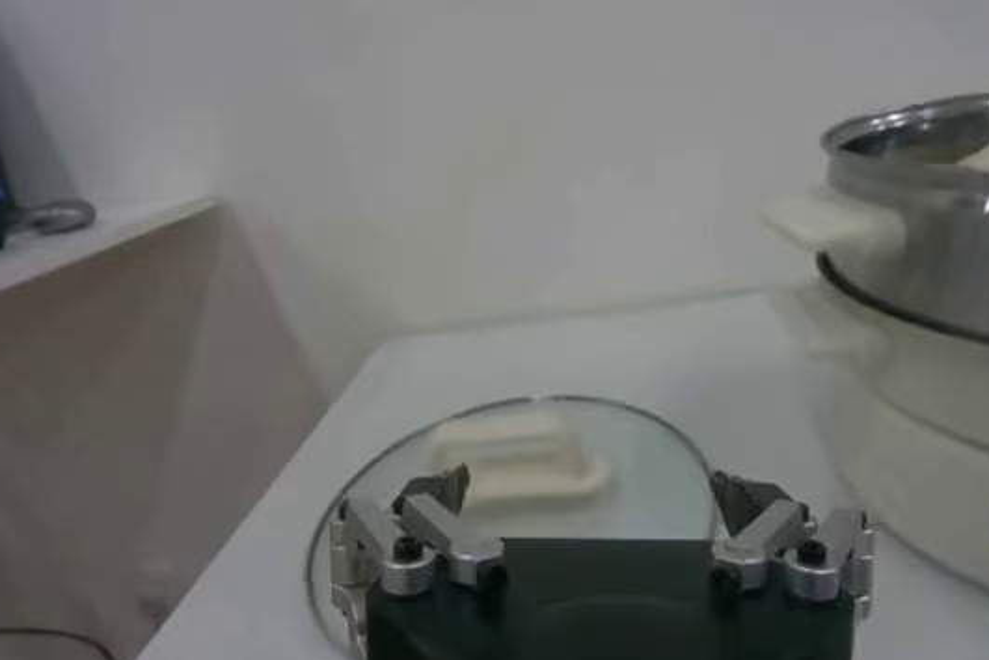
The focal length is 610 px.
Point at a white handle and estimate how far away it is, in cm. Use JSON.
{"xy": [824, 222], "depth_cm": 29.7}
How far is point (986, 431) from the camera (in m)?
0.279
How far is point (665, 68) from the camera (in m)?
0.615
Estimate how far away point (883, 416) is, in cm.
33.4
